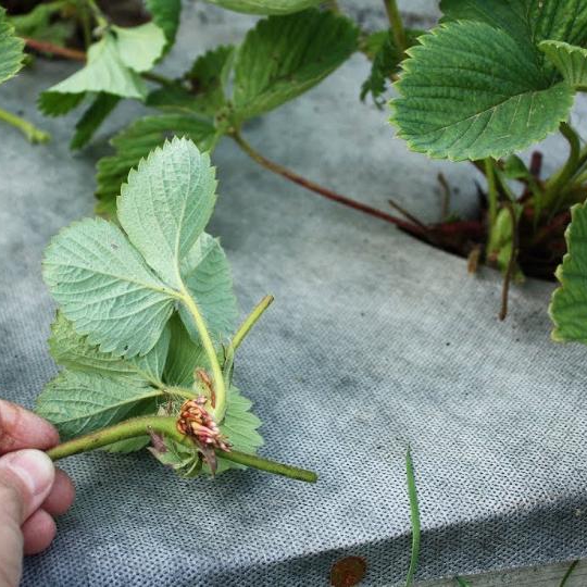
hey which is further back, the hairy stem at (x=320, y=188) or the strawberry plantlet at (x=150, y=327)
hairy stem
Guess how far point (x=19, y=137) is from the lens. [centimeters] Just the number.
78.3
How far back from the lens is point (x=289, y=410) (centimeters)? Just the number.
59.9
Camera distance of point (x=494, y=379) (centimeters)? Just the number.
61.8
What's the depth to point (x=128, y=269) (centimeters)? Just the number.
56.4
